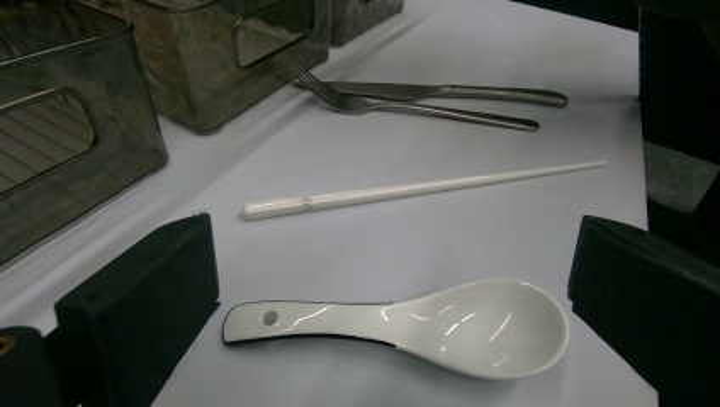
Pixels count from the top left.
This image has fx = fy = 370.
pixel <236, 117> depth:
0.250 m
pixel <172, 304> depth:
0.068 m
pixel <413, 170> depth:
0.231 m
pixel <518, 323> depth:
0.146 m
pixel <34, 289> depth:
0.153 m
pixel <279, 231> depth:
0.188 m
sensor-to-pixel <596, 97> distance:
0.327 m
